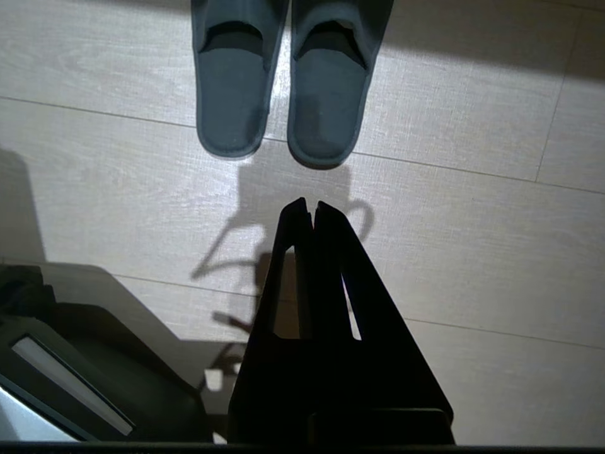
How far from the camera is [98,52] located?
0.453 meters

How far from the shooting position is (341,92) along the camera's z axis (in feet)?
1.498

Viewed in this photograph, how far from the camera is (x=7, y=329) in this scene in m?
0.310

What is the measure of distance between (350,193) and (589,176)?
29.0 centimetres

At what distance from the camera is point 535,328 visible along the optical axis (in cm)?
54.4

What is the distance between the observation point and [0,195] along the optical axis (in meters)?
0.478

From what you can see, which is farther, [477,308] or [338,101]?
[477,308]

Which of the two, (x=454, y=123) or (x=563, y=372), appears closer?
(x=454, y=123)

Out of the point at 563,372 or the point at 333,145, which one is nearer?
the point at 333,145

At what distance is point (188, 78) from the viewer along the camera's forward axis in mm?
464

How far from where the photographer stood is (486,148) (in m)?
0.495

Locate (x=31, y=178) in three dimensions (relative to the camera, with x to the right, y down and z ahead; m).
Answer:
(-0.330, -0.059, 0.476)

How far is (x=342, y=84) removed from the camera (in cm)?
45.6

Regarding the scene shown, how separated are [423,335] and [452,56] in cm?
34.2

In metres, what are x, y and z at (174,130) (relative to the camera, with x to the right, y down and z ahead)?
(-0.152, -0.115, 0.474)

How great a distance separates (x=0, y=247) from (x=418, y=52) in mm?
561

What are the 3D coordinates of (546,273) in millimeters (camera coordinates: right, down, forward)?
(309, 59, 530)

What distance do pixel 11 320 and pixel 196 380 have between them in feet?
0.880

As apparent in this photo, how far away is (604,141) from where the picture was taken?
50.0 cm

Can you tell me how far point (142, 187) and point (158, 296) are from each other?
139mm

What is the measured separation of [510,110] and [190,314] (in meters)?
0.462
